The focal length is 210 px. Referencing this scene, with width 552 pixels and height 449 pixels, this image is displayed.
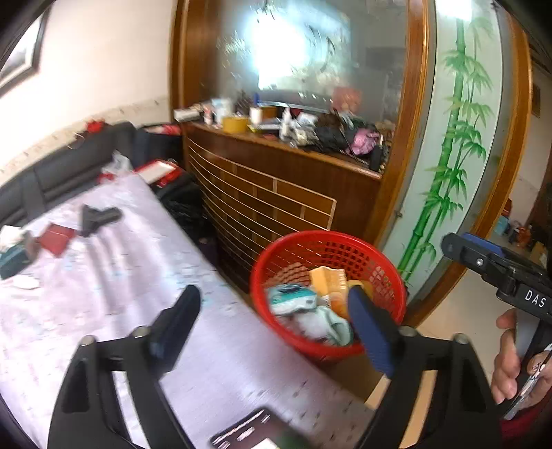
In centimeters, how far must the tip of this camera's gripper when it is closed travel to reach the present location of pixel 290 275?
20.9

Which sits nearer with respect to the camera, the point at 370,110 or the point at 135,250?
the point at 135,250

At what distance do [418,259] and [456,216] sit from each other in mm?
197

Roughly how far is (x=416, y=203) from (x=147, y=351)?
666mm

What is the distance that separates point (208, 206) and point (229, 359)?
3.181 ft

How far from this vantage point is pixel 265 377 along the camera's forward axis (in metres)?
0.187

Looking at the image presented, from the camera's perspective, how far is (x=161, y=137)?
1053mm

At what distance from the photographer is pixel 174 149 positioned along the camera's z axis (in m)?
1.165

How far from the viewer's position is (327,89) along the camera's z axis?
0.566m

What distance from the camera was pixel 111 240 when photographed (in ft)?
1.091

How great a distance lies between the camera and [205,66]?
944mm

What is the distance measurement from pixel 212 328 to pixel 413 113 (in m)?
0.521

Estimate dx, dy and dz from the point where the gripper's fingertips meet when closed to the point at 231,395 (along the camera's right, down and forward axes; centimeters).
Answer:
(-4.5, 13.7, 3.7)

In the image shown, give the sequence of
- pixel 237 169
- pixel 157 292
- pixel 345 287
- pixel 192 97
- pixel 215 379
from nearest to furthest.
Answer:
pixel 215 379 → pixel 157 292 → pixel 345 287 → pixel 237 169 → pixel 192 97

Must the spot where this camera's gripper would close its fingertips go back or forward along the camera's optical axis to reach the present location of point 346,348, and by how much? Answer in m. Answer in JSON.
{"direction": "forward", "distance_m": 0.052}

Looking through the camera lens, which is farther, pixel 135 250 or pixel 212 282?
pixel 135 250

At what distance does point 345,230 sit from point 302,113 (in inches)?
17.25

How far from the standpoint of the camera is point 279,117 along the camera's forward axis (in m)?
0.769

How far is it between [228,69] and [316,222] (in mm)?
881

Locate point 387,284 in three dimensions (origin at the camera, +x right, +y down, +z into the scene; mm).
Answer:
(169, 81, 280)

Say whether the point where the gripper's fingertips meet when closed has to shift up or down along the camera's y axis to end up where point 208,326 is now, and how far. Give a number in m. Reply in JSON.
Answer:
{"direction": "down", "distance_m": 0.084}

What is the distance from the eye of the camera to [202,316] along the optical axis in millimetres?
241

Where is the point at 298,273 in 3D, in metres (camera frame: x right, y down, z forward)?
(0.039, 0.072, 0.346)

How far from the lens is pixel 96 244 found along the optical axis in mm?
318

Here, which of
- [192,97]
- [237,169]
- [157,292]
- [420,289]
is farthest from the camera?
[192,97]

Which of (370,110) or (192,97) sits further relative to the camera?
(192,97)

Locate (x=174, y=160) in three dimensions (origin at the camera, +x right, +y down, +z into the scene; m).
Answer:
(-0.649, -0.449, 1.214)
